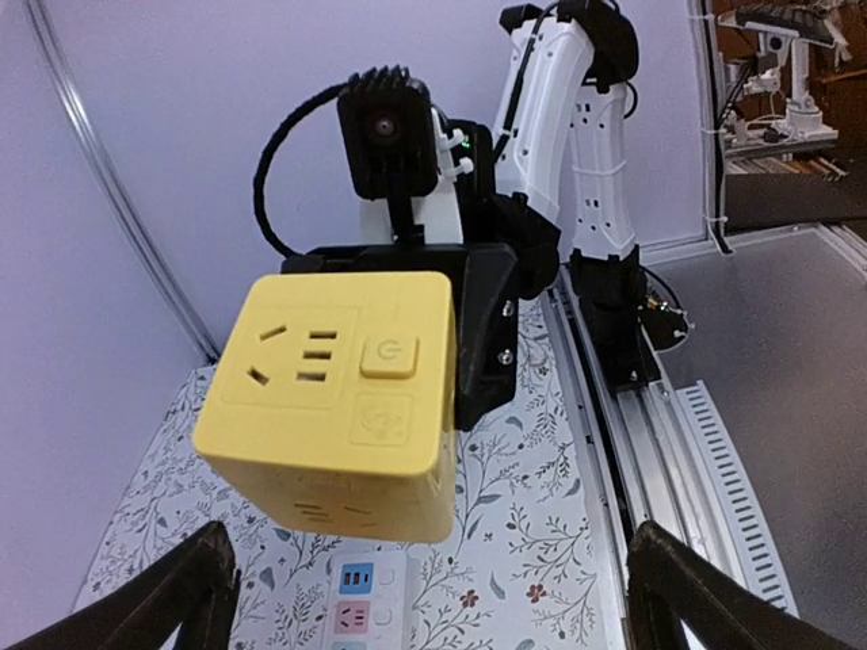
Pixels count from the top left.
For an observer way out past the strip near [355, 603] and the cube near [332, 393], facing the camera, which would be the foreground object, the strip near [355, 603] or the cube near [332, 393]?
the strip
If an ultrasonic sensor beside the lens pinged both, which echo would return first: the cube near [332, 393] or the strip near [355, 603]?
the cube
